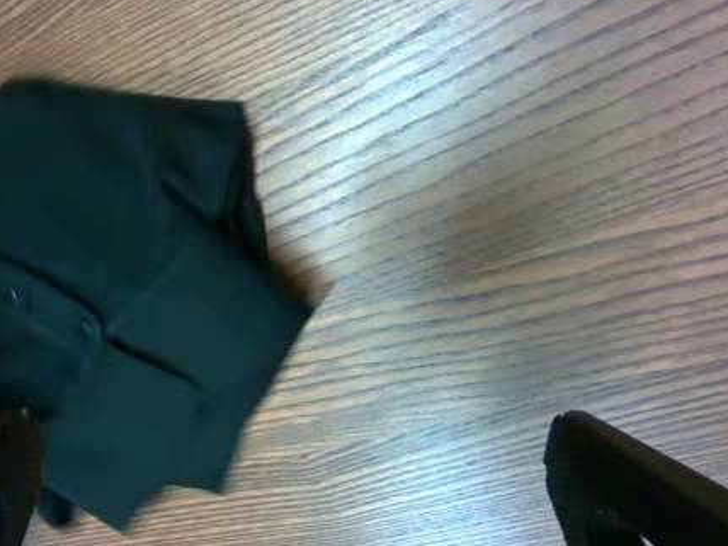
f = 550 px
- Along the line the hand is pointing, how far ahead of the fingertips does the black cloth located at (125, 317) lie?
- About 18 cm along the axis.
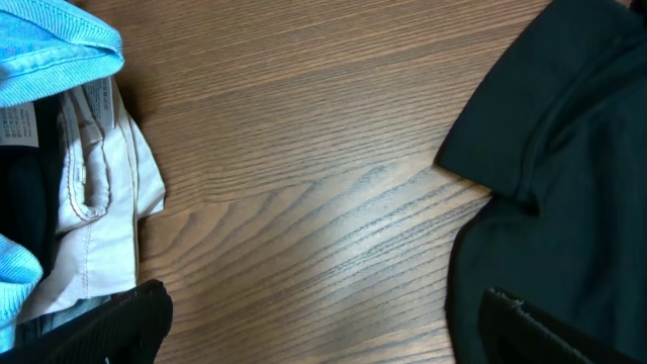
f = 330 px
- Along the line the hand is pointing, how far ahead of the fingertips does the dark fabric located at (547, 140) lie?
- About 17 cm along the axis.
